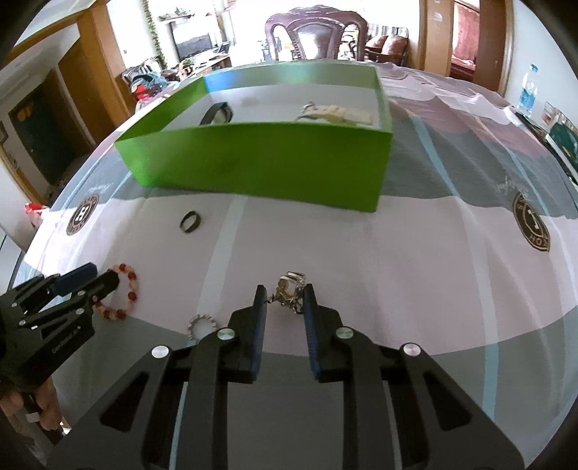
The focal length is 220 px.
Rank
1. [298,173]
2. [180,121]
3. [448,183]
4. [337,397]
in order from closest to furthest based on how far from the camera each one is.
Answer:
1. [337,397]
2. [298,173]
3. [448,183]
4. [180,121]

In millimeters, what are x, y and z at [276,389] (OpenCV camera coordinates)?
(-5, 89, 106)

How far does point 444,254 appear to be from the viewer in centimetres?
13.8

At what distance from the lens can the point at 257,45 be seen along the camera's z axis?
10.925 feet

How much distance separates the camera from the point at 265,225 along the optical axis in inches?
6.89

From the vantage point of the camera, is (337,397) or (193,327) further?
(193,327)

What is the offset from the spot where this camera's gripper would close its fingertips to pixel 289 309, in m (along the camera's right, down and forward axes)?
(0.001, 0.010, 0.006)

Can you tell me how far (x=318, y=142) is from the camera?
0.427ft

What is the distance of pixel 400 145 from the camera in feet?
0.717

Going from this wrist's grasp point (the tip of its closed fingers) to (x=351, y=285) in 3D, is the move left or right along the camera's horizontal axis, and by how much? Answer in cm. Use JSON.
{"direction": "right", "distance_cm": 4.1}

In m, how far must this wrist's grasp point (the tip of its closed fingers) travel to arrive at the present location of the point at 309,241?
0.048

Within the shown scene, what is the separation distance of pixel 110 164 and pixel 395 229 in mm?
465

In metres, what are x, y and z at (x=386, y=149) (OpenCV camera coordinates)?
(0.061, -0.052, 0.118)

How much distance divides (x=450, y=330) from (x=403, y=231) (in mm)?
84

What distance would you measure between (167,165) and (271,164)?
112mm

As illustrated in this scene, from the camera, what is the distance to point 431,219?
0.157 m

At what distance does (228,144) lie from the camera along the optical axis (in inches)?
5.90

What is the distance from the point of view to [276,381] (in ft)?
0.358

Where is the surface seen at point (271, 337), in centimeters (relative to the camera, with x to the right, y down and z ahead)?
(-0.9, 6.2, 12.6)

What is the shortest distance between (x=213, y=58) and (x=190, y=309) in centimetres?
507.7

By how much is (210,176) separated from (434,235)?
0.198 m

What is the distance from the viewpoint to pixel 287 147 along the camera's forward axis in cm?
14.0

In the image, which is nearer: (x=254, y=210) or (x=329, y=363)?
(x=329, y=363)

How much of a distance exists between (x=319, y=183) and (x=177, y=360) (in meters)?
0.142

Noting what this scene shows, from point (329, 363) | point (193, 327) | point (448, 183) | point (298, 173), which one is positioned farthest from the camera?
point (448, 183)

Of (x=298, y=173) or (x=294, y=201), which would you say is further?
(x=294, y=201)

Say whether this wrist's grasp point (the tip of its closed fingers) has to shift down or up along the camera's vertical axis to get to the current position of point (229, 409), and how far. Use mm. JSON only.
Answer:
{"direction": "down", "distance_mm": 68}
